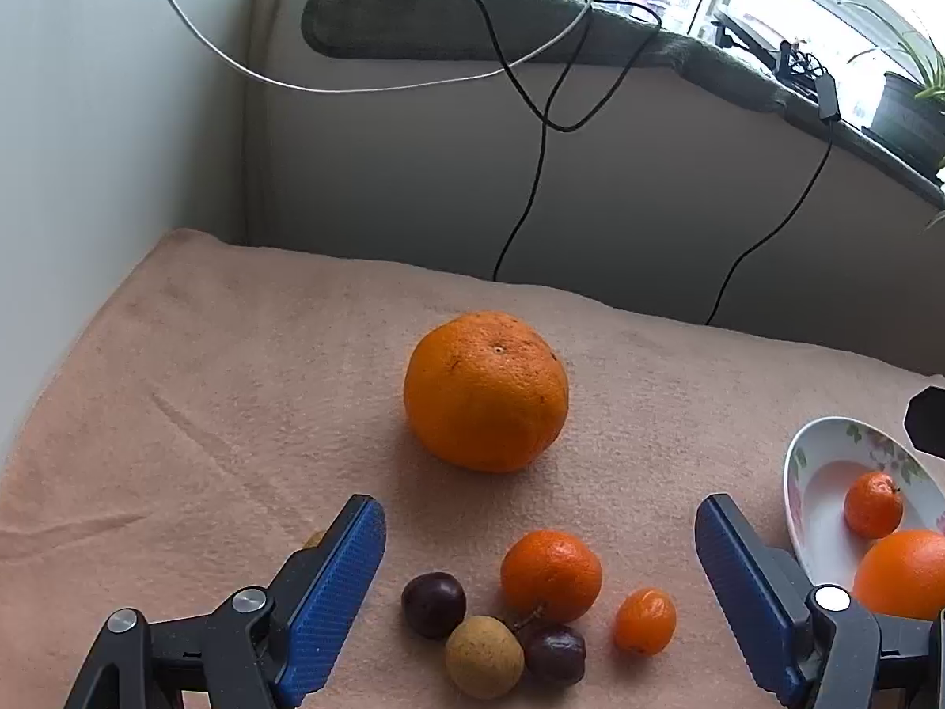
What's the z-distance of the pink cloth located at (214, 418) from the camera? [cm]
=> Roughly 18.5 cm.
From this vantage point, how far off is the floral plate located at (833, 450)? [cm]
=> Roughly 25.8 cm.
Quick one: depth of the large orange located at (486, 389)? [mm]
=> Roughly 185 mm.
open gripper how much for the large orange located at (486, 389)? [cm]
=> Roughly 6.8 cm.
